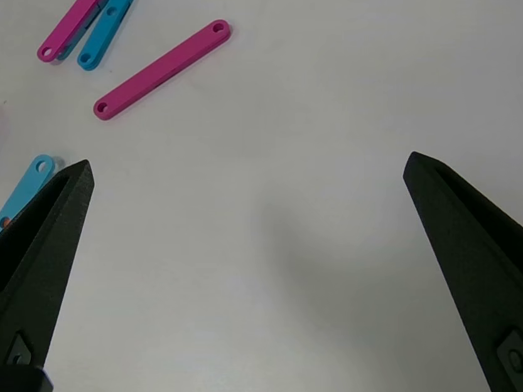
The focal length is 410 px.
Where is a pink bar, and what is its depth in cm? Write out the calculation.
Location: (213, 35)
Edge pixels: (96, 115), (228, 24)
Apparent size = sqrt((228 - 96)^2 + (115 - 24)^2) = 160 px
True size: about 12.8 cm
Distance = focal length * true size / apparent size = 410 * 12.8 / 160 = 32.8 cm
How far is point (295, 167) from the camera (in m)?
0.277
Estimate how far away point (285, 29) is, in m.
0.318
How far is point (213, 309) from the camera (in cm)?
25.7
